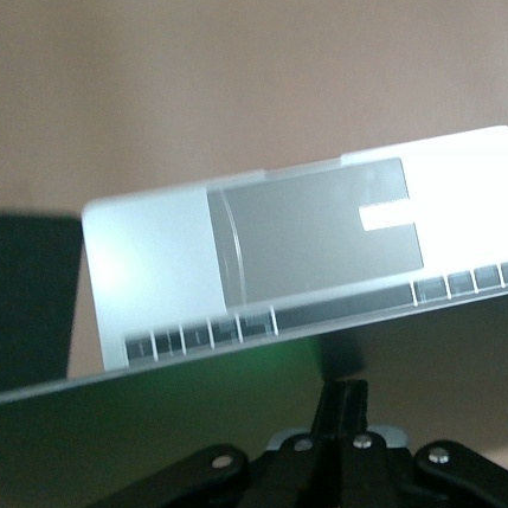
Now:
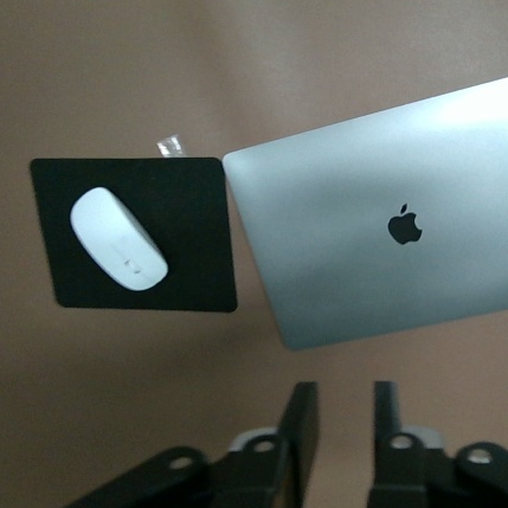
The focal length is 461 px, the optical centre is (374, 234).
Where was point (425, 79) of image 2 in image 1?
[370, 135]
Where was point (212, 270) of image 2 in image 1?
[30, 384]
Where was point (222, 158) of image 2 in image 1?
[81, 210]
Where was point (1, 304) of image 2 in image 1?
out of view
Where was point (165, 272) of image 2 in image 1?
out of view
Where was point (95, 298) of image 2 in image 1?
out of view
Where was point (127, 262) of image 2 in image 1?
out of view
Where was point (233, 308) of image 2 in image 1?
hidden
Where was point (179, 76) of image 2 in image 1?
[49, 106]
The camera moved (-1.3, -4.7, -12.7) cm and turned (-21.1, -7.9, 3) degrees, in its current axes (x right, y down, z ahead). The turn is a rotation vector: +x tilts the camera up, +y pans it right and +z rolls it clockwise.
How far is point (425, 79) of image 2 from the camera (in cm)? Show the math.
Same point in image 1: (370, 135)
Lens distortion: small
With the camera's turn undone = (370, 135) rotated by (21.1, 7.9, -3) degrees = (428, -71)
Parallax in y = -71 - 79 = -150 px
Pixels from centre = -71 - 234 = -305 px
Depth = (focal length * move down - pixels from centre * move ahead) / parallax = (461 * (-4.7) - (-305) * (-12.7)) / (-150) = (-2166.7 - 3873.5) / (-150) = -6040.2 / (-150) = 40.3 cm
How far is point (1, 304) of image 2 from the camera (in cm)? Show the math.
Same point in image 1: out of view, so can't triangulate
Depth ≈ 50.6 cm
